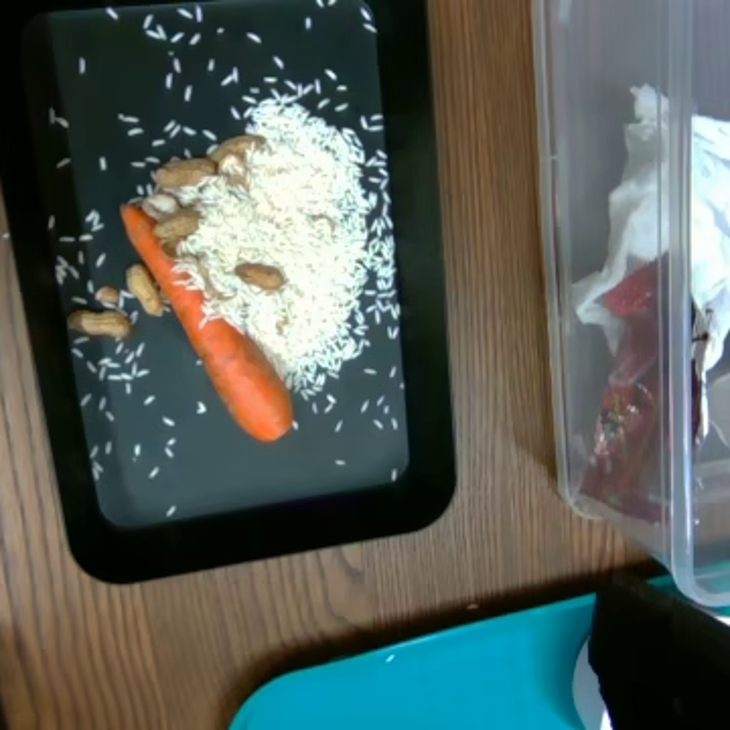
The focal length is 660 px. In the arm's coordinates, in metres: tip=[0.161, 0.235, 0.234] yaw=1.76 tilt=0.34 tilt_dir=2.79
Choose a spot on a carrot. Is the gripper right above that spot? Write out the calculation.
Carrot: pixel (250, 388)
Spot straight below the gripper: (193, 357)
Offset right in the image ≈ 0.025 m
Offset up in the image ≈ -0.013 m
Image right, in the arm's axes = (cos(yaw), sin(yaw)) = (cos(1.76), sin(1.76)) = (-0.188, 0.982)
Image up, in the arm's axes = (-sin(yaw), cos(yaw)) = (-0.982, -0.188)
Move = offset right × image right + offset up × image up = 0.025 × (-0.188, 0.982) + (-0.013) × (-0.982, -0.188) = (0.008, 0.027) m
Target = tip + move = (0.161, 0.235) + (0.008, 0.027) = (0.169, 0.262) m
Distance to move = √(0.008² + 0.027²) = 0.028 m
Lined up (within 0.02 m)? 0.028 ≥ 0.02, so no
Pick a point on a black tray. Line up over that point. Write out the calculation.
Black tray: pixel (317, 489)
Spot straight below the gripper: (193, 357)
Offset right in the image ≈ 0.064 m
Offset up in the image ≈ -0.073 m
Image right, in the arm's axes = (cos(yaw), sin(yaw)) = (cos(1.76), sin(1.76)) = (-0.188, 0.982)
Image up, in the arm's axes = (-sin(yaw), cos(yaw)) = (-0.982, -0.188)
Move = offset right × image right + offset up × image up = 0.064 × (-0.188, 0.982) + (-0.073) × (-0.982, -0.188) = (0.060, 0.077) m
Target = tip + move = (0.161, 0.235) + (0.060, 0.077) = (0.221, 0.312) m
Distance to move = √(0.060² + 0.077²) = 0.098 m
Lined up before the move (within 0.02 m)? 0.098 ≥ 0.02, so no
